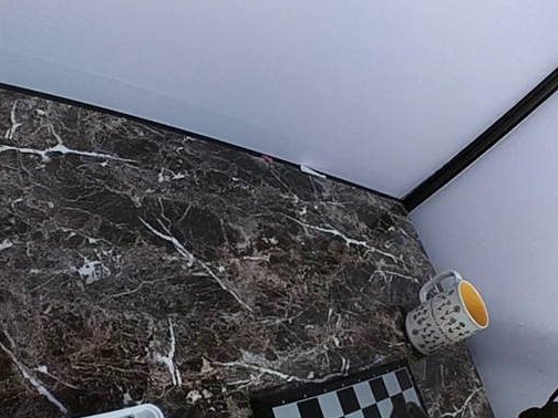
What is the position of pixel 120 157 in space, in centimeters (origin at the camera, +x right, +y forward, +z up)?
(-20.2, 45.3, 6.6)

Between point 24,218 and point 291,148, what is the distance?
1.574ft

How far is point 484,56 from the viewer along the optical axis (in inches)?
24.00

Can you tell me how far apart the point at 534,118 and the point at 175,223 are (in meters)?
0.800

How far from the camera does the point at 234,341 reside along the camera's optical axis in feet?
1.298

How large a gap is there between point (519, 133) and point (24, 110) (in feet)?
3.126

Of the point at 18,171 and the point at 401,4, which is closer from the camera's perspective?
the point at 18,171

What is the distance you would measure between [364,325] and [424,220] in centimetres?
48.6

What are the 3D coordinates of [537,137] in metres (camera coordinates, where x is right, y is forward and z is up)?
(0.585, 0.716, 0.168)

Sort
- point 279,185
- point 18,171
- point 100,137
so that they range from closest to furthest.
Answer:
point 18,171
point 100,137
point 279,185

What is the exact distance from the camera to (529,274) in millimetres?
682

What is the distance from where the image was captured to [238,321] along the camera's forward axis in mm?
416

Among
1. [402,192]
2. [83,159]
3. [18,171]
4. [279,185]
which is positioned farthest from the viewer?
[402,192]

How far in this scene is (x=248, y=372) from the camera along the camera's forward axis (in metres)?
0.382

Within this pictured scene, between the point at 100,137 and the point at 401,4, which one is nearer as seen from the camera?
the point at 100,137

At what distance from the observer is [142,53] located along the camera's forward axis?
0.461m

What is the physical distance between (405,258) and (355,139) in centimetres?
25.9

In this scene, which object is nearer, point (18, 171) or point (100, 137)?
point (18, 171)

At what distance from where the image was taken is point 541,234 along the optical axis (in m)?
0.678

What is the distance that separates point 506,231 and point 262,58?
0.637m

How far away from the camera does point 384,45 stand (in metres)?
0.553

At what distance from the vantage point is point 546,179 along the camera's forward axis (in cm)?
68.7

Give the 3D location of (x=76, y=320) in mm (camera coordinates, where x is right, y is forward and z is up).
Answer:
(-186, 305, -100)
